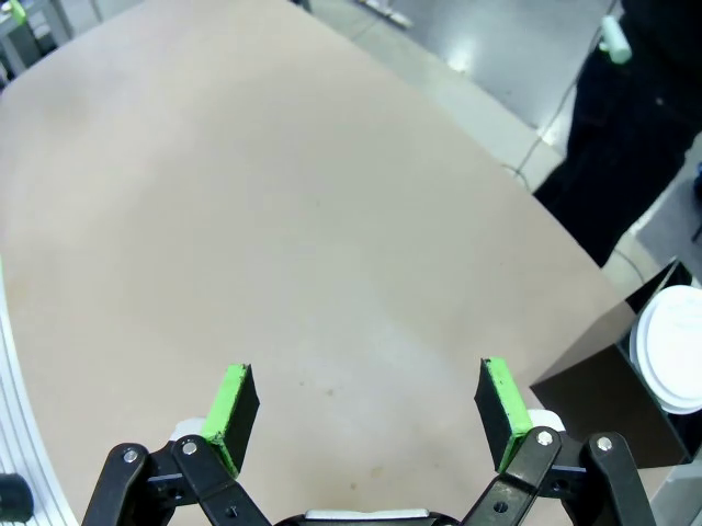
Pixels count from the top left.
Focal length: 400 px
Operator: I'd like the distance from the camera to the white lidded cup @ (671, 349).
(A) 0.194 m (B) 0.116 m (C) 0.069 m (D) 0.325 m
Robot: A
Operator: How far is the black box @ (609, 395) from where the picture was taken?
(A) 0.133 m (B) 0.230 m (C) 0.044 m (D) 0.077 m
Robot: B
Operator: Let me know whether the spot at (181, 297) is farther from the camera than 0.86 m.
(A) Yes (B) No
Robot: B
